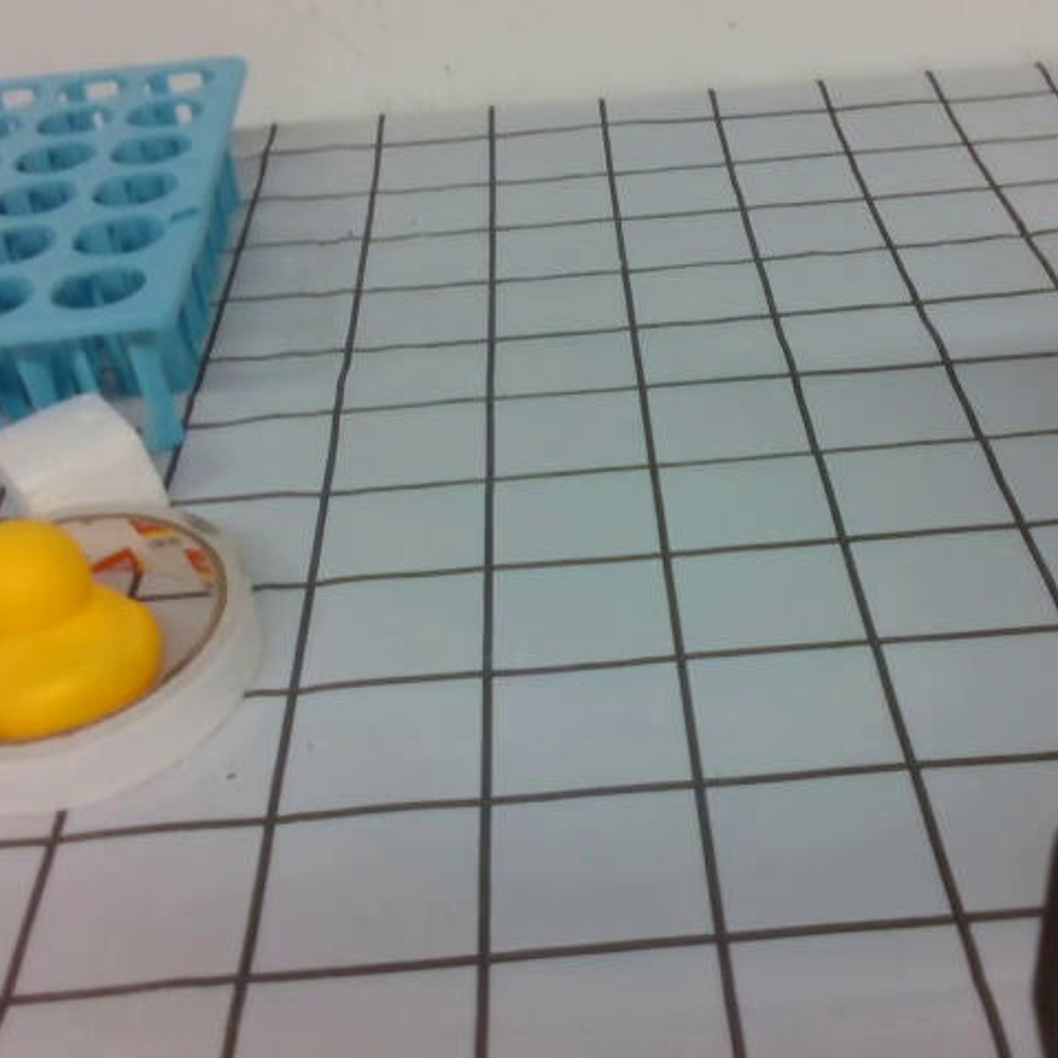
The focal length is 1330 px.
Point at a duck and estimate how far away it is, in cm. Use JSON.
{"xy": [65, 651], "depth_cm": 29.9}
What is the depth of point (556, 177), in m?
0.51
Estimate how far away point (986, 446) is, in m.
0.38
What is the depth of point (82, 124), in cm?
45.9
